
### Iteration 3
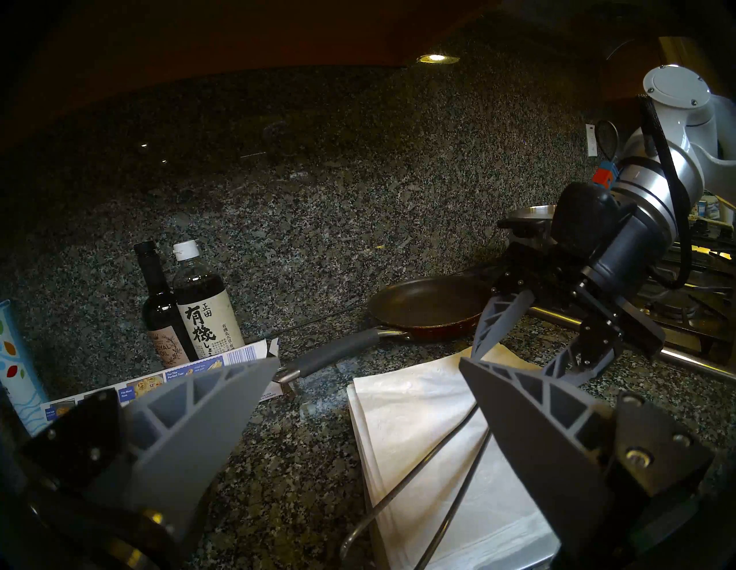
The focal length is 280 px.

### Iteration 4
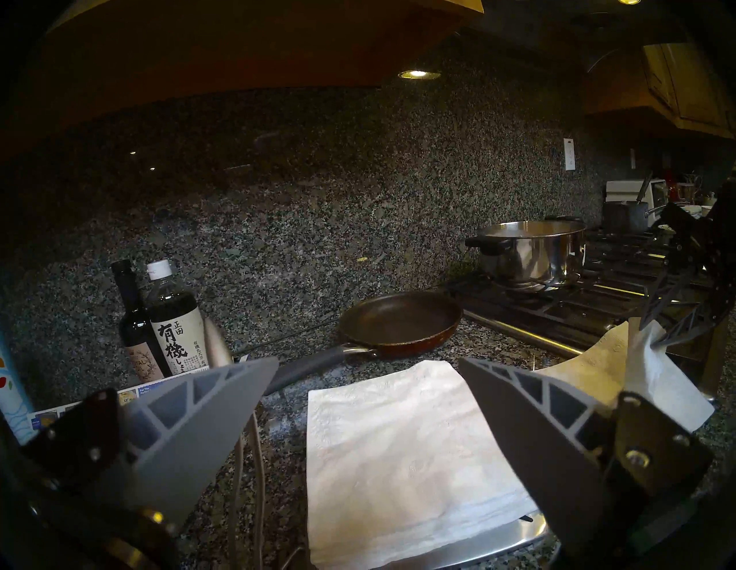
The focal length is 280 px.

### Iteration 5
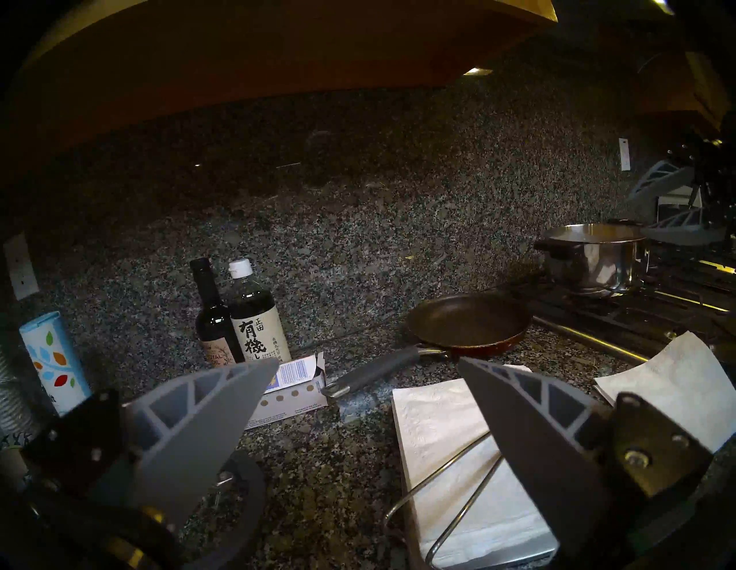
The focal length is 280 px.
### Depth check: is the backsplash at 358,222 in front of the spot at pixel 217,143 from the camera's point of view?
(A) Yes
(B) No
(B)

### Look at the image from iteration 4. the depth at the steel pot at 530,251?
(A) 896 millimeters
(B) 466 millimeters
(B)

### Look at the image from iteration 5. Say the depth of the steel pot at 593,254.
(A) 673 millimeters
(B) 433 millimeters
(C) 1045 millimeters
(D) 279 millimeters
(B)

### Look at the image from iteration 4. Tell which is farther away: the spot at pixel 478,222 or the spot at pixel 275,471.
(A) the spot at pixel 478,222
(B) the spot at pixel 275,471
(A)

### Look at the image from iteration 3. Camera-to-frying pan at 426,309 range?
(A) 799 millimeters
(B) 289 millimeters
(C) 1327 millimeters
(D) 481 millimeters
(D)

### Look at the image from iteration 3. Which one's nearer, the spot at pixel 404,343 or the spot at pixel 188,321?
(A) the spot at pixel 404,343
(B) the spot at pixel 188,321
(B)

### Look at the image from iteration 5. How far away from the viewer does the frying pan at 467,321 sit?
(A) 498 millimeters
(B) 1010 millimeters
(A)

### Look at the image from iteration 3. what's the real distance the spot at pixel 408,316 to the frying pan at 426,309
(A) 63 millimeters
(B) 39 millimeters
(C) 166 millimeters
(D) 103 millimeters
(B)

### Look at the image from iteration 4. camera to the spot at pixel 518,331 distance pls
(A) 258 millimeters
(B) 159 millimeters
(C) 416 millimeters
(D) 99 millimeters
(C)

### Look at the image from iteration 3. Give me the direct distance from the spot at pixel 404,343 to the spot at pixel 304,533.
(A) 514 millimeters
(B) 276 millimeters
(B)

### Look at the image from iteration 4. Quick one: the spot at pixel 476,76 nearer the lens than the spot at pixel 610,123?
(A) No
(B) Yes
(B)

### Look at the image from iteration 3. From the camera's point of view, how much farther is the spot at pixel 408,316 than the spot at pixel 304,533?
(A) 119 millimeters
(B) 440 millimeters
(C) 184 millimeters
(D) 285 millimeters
(D)

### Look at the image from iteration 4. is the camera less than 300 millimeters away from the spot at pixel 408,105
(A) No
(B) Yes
(A)

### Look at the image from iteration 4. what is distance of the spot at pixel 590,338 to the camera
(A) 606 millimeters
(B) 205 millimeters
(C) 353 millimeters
(C)

